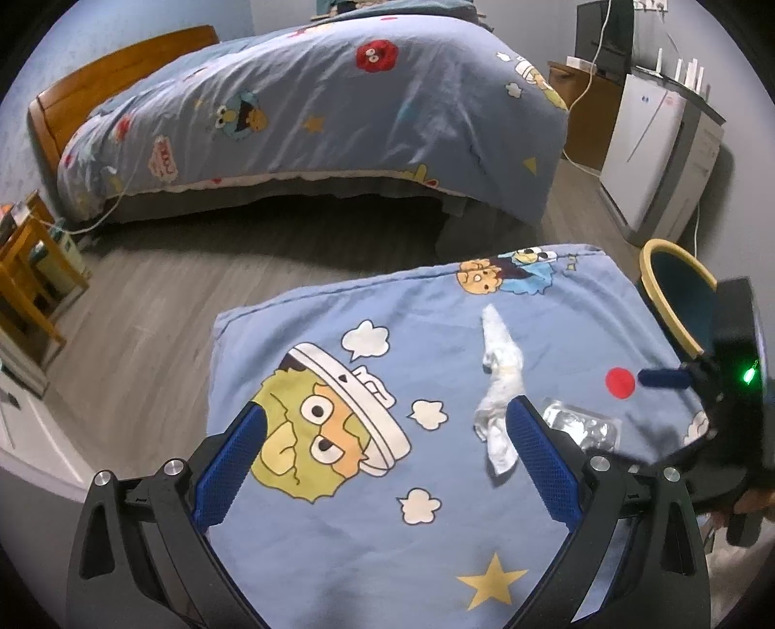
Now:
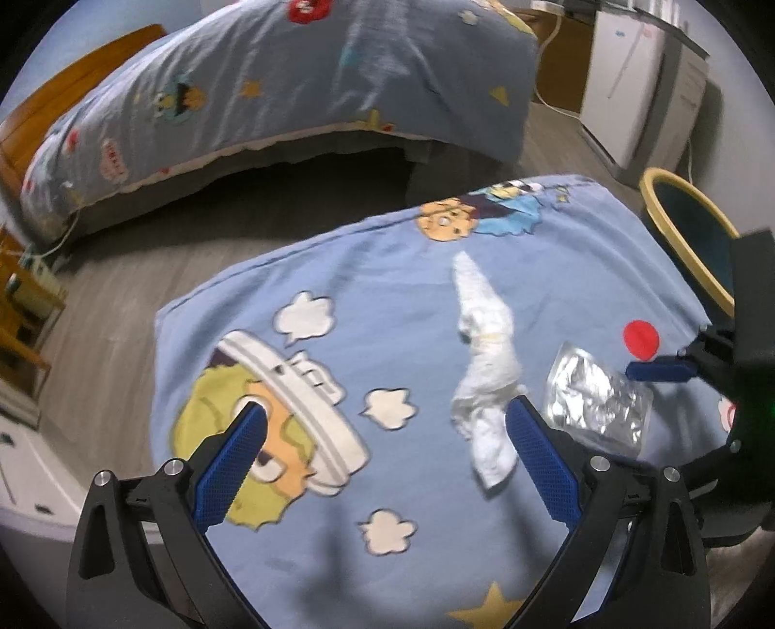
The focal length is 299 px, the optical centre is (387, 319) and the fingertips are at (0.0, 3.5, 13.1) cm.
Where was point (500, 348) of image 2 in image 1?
[512, 377]
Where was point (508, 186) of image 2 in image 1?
[529, 252]
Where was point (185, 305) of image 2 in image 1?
[255, 314]
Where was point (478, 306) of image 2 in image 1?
[499, 346]
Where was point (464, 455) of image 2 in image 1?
[480, 452]
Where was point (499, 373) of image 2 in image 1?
[510, 393]
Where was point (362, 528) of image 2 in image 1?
[401, 502]
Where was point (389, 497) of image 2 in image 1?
[423, 479]
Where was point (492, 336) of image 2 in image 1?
[507, 368]
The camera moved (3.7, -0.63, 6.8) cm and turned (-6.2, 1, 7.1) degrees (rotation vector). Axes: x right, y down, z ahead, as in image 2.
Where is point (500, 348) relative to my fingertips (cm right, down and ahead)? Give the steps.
In image 1: (512, 377)
Lens distortion: too large to triangulate
Depth by eye ≈ 15.9 cm
Right of the camera ≈ 6.3 cm
Down from the camera ≈ 1.6 cm
From the fingertips = (right, down, depth) - fingertips = (6.3, 1.6, 15.9) - (0.0, 3.5, 13.1) = (6.3, -1.9, 2.8) cm
Would the fingertips close on that exact spot? no
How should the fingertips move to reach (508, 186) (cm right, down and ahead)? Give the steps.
In image 1: (529, 252)
Lens distortion: too large to triangulate
Depth by eye ≈ 26.8 cm
Right of the camera ≈ 12.4 cm
Down from the camera ≈ -13.7 cm
From the fingertips = (right, down, depth) - fingertips = (12.4, -13.7, 26.8) - (0.0, 3.5, 13.1) = (12.4, -17.2, 13.7) cm
Would the fingertips close on that exact spot? no
